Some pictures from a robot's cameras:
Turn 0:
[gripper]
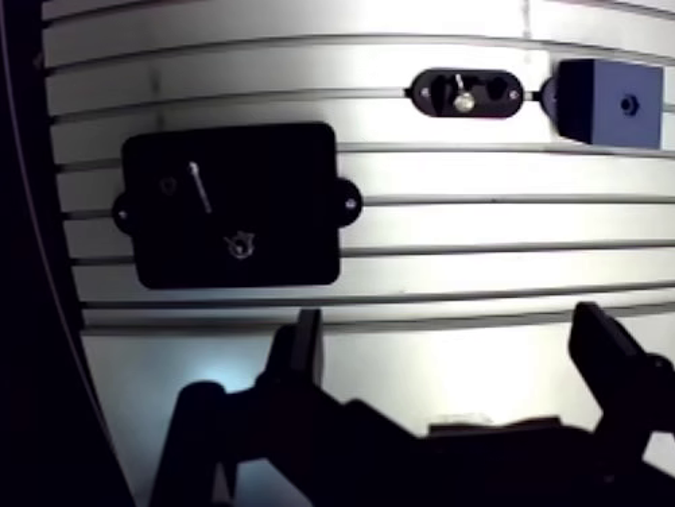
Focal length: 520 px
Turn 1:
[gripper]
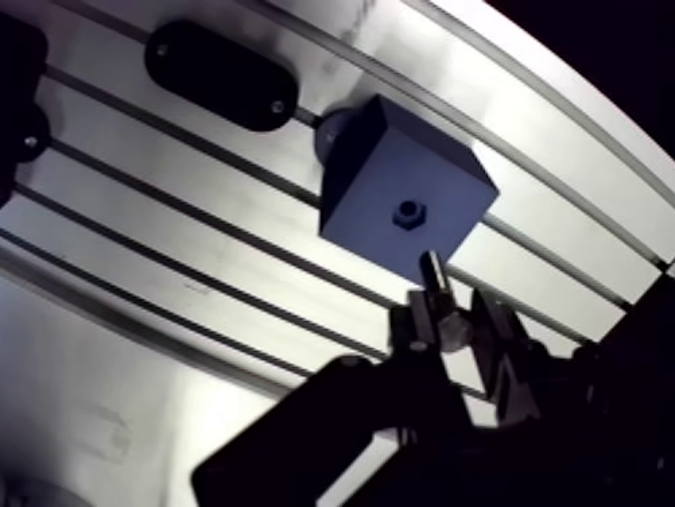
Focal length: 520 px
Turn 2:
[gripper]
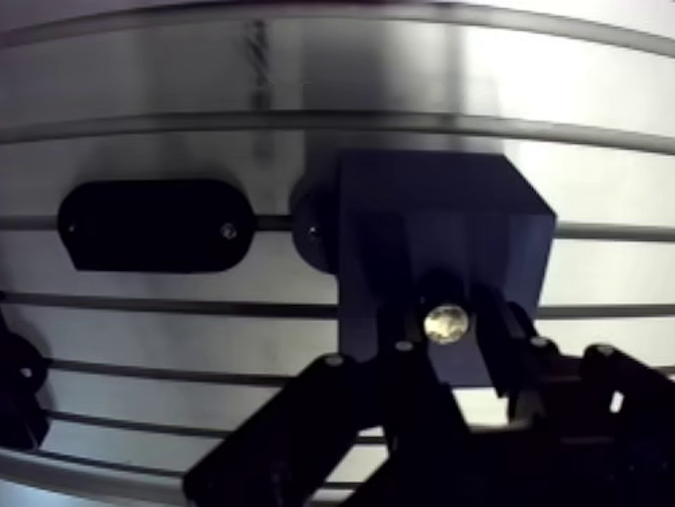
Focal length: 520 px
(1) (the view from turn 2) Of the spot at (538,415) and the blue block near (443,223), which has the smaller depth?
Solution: spot at (538,415)
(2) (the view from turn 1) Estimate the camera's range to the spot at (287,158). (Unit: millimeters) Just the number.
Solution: 340
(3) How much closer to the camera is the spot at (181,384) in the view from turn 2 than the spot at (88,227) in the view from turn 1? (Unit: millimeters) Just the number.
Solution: 70
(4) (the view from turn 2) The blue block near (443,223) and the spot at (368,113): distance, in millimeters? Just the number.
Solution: 79
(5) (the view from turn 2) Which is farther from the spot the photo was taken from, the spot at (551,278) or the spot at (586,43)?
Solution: spot at (551,278)
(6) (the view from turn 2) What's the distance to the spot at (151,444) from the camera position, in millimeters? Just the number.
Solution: 325
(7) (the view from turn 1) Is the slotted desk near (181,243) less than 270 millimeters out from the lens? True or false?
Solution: false
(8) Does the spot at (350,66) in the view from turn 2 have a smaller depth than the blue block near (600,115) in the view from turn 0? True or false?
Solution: true
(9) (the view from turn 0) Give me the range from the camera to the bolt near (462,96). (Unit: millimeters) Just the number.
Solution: 433
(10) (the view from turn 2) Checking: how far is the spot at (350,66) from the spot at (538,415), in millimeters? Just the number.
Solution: 161
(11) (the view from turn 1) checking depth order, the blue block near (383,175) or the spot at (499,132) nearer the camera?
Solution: blue block near (383,175)
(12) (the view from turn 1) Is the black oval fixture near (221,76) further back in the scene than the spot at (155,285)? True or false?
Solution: false
